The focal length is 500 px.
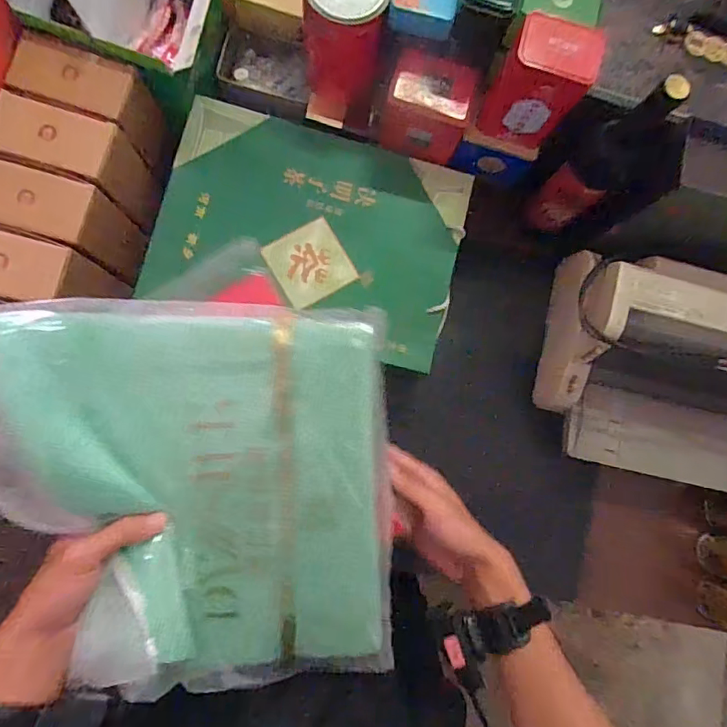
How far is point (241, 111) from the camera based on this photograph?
0.644 m

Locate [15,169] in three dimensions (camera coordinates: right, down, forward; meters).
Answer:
(-0.354, -0.197, 0.518)

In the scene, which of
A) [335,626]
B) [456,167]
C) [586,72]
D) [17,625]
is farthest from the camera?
[456,167]

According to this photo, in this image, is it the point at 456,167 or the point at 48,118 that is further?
the point at 456,167

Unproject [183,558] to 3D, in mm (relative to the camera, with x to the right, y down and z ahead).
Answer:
(-141, 153, 396)

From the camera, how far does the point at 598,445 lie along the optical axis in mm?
653

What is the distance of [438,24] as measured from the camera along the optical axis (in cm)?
53.9

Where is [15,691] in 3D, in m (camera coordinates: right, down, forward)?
(-0.242, 0.229, 0.357)

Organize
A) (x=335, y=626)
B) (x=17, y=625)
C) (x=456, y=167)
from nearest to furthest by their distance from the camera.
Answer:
1. (x=17, y=625)
2. (x=335, y=626)
3. (x=456, y=167)

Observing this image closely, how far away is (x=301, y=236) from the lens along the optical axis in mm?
633

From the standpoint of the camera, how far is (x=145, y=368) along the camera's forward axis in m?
0.384

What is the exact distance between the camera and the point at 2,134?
1.712 feet

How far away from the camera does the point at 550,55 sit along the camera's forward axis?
48.4cm

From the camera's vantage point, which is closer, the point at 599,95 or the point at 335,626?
the point at 335,626

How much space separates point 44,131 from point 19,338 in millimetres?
302

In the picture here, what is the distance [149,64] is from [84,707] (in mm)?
614

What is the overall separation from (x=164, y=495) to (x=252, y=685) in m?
0.185

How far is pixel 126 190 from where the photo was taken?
593mm

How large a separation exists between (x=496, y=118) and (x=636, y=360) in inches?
13.90

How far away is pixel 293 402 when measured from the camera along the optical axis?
1.281 feet

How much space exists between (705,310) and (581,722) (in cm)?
47.1

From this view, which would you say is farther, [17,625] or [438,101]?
[438,101]

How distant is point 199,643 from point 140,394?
203 millimetres
